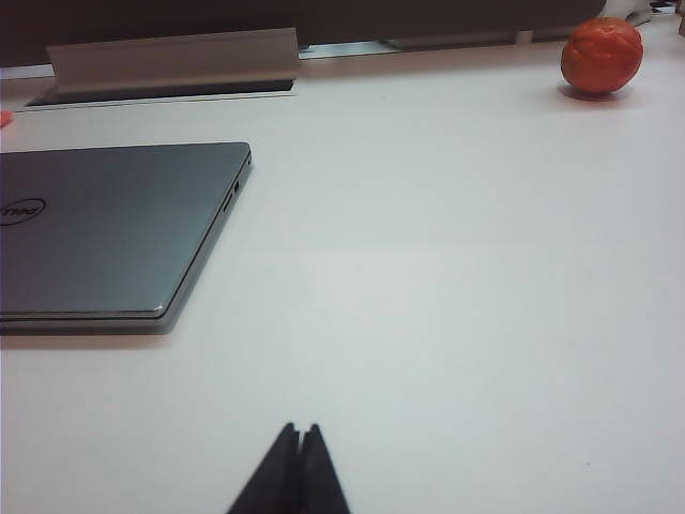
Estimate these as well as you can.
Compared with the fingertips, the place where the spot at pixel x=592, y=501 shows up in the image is lower.
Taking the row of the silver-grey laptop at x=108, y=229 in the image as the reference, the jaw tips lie below it.
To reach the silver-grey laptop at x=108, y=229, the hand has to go left.
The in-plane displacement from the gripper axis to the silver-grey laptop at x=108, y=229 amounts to 0.17 m to the left and 0.09 m down.
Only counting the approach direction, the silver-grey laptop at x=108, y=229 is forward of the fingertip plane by 0.25 m.
